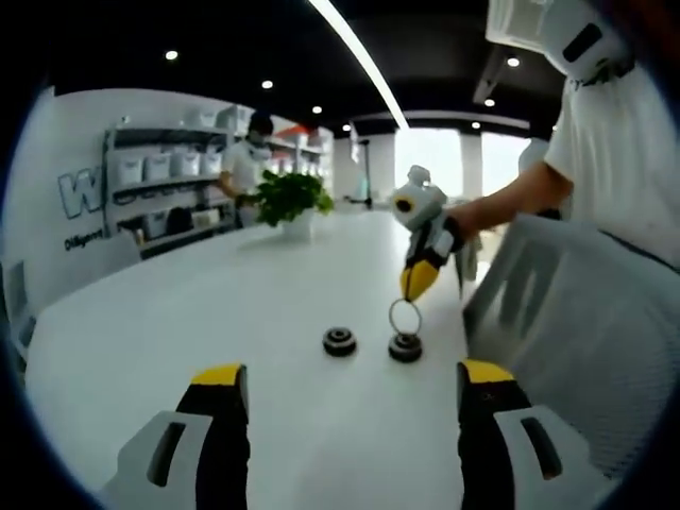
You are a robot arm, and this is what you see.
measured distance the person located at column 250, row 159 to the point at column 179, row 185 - 3.6 feet
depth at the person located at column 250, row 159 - 4.8 feet
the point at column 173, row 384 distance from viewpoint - 0.6 feet
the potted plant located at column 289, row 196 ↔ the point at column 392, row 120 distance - 16.8 feet
